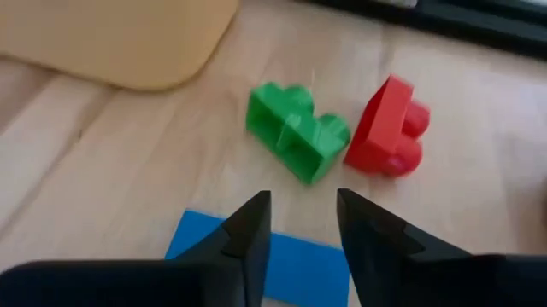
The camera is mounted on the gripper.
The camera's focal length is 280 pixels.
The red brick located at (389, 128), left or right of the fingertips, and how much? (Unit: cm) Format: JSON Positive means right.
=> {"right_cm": 5.7}
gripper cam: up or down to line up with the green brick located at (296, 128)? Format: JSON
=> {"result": "up"}
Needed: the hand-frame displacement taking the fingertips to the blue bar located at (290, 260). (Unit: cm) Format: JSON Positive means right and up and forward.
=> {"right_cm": -0.3, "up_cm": -4.1, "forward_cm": 1.3}
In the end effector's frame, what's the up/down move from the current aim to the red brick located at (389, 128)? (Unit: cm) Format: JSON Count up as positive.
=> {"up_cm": 1.3}
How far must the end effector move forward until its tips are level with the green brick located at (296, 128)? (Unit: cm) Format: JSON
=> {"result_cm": 5.6}
